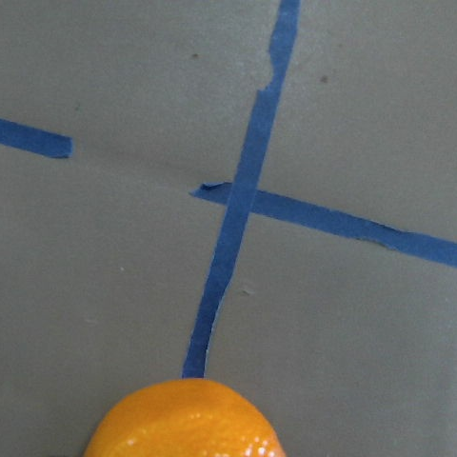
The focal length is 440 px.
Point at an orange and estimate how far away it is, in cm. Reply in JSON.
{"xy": [181, 418], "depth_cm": 14.1}
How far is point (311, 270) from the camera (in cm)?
18.1
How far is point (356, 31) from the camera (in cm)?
18.6
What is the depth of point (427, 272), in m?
0.183
